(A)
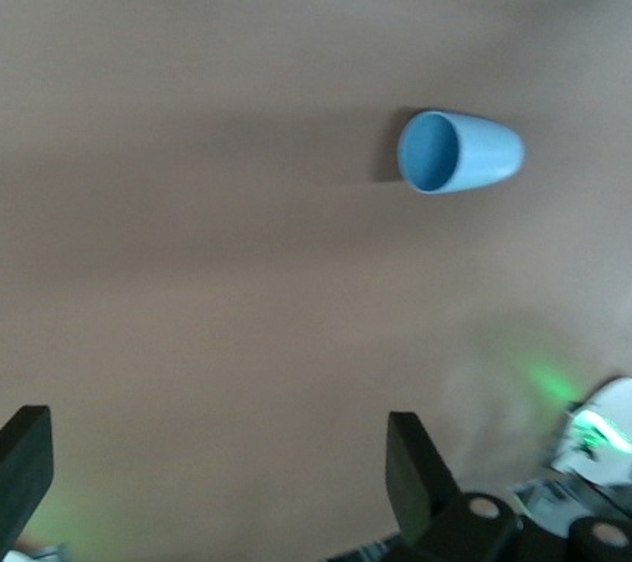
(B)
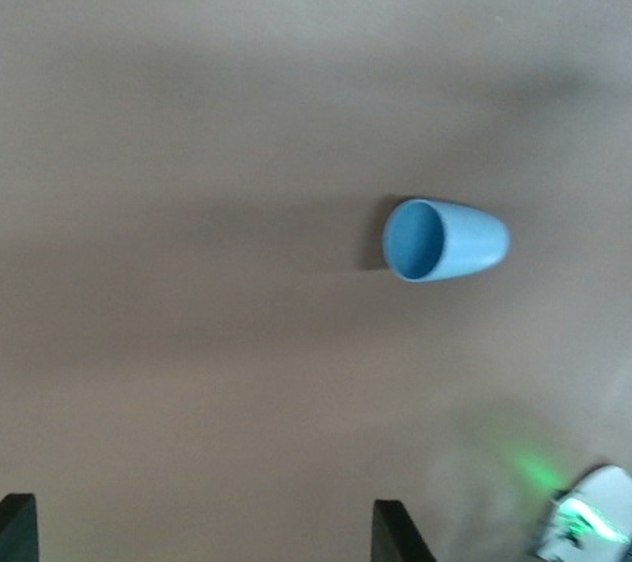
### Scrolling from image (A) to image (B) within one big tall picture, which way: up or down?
Up.

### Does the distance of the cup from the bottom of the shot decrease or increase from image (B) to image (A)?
Increase.

